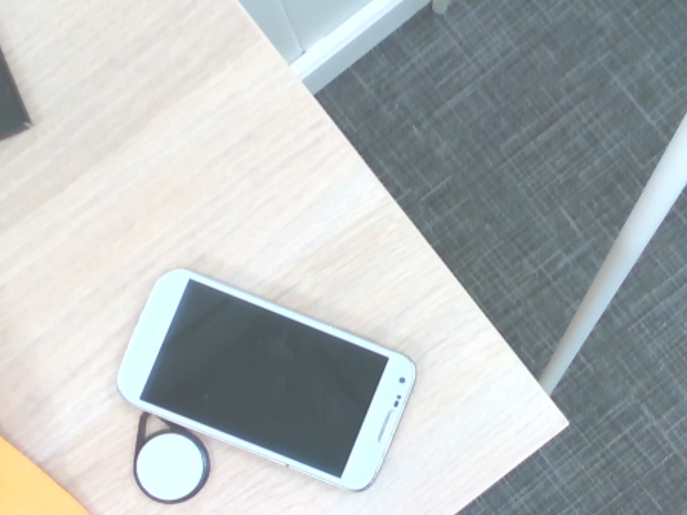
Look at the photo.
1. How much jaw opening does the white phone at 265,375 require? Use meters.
0.066 meters wide.
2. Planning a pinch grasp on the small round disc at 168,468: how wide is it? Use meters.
I'd say 0.035 meters.
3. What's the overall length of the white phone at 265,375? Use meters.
0.127 meters, roughly.
